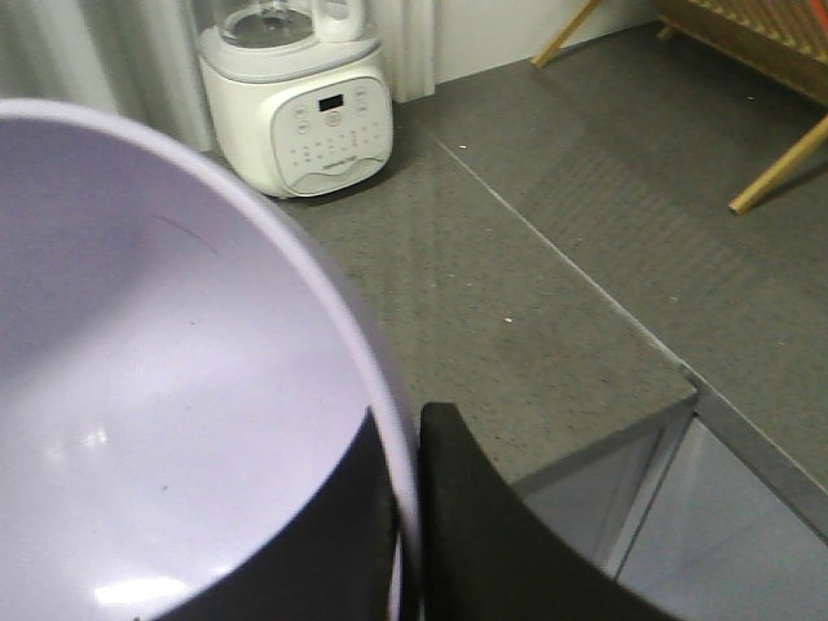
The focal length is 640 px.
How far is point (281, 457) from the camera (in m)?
0.16
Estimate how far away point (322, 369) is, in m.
0.14
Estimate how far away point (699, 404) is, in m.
0.59
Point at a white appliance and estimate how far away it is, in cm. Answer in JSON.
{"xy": [298, 91], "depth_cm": 69.8}
